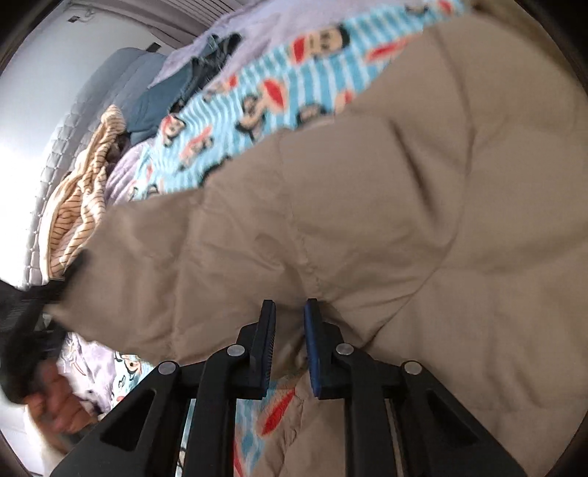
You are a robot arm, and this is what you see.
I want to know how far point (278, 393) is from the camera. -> The camera is 12.9 cm from point (278, 393).
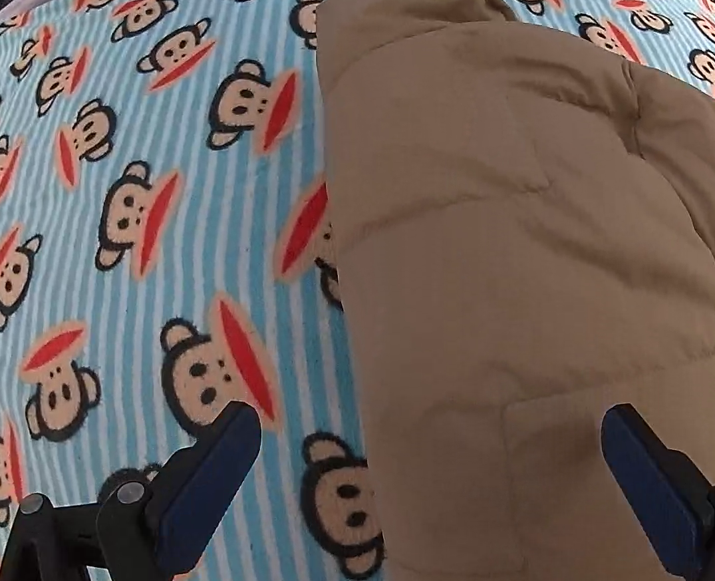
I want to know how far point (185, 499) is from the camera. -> The camera is 6.8 cm from point (185, 499).
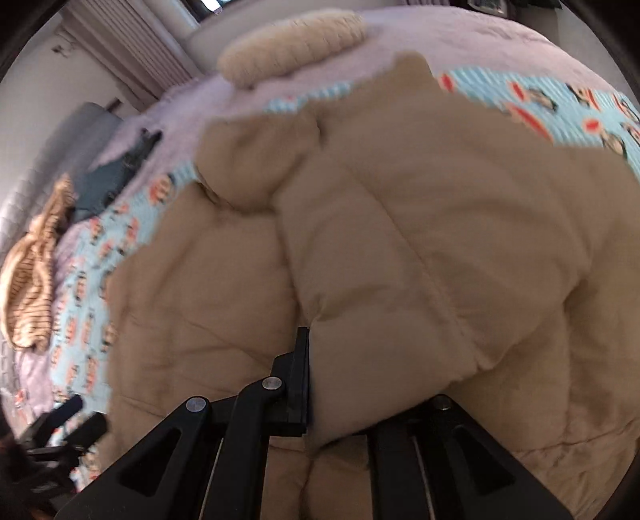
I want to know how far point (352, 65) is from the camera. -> The camera is 30.8 cm from point (352, 65).
